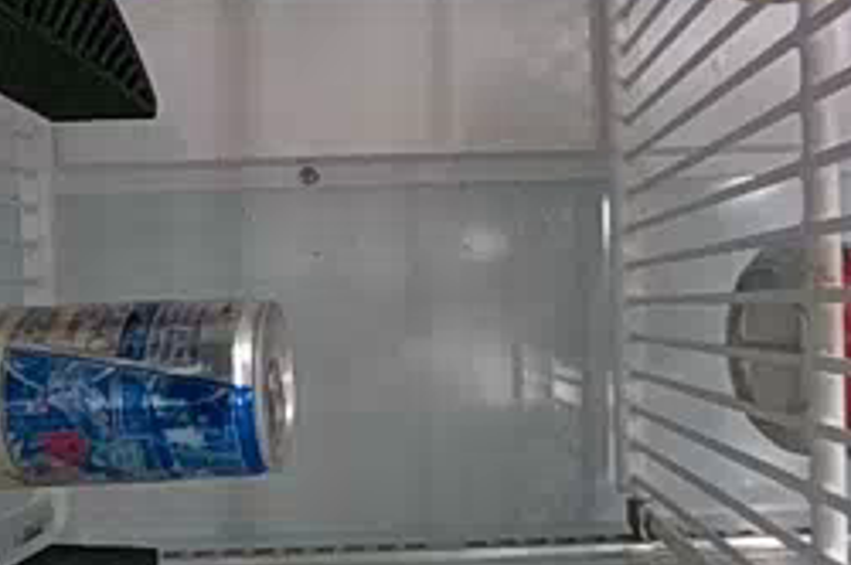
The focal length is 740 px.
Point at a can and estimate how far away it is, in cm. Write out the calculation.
Location: (79, 393)
Endpoints: (48, 307), (56, 484)
Span in the image = sqrt((56 - 48)**2 + (484 - 307)**2) = 177 px
Actual span ~ 4.9 cm
Depth = focal length * actual span / span in the image = 740 * 4.9 / 177 = 20.5 cm
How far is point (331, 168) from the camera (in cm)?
35.9
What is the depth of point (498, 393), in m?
0.364
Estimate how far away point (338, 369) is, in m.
0.363
